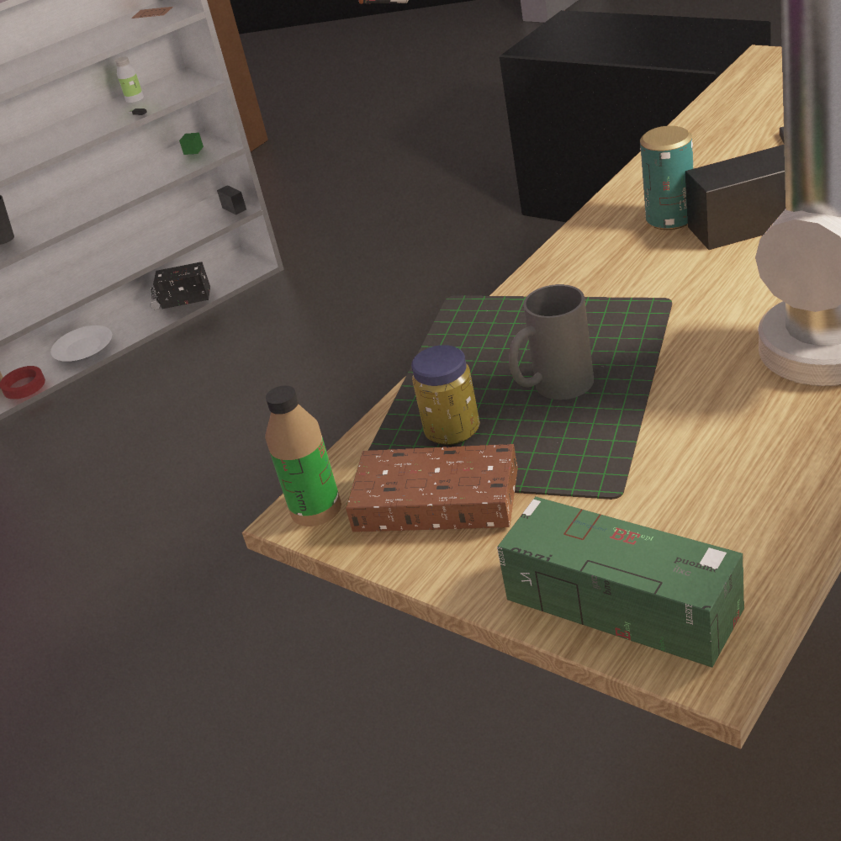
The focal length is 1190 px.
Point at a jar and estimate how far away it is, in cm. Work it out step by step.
Position in the image: (445, 394)
Edges: (435, 346), (454, 443)
Apparent size = sqrt((454 - 435)^2 + (443 - 346)^2) = 99 px
Physical size: about 10.7 cm
Depth = focal length * physical size / apparent size = 1190 * 10.7 / 99 = 128.6 cm
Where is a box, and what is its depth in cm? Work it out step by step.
Position in the image: (736, 197)
Edges: (728, 159), (750, 238)
Apparent size = sqrt((750 - 728)^2 + (238 - 159)^2) = 82 px
Physical size: about 10.5 cm
Depth = focal length * physical size / apparent size = 1190 * 10.5 / 82 = 152.4 cm
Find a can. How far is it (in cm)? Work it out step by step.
Position in the image: (666, 175)
Edges: (665, 126), (670, 228)
Apparent size = sqrt((670 - 665)^2 + (228 - 126)^2) = 102 px
Physical size: about 13.2 cm
Depth = focal length * physical size / apparent size = 1190 * 13.2 / 102 = 154.0 cm
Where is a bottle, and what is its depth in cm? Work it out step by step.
Position in the image: (300, 460)
Edges: (273, 463), (324, 447)
Apparent size = sqrt((324 - 273)^2 + (463 - 447)^2) = 53 px
Physical size: about 5.4 cm
Depth = focal length * physical size / apparent size = 1190 * 5.4 / 53 = 121.2 cm
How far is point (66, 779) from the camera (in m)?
1.905
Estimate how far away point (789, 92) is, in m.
1.134
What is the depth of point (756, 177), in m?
1.489
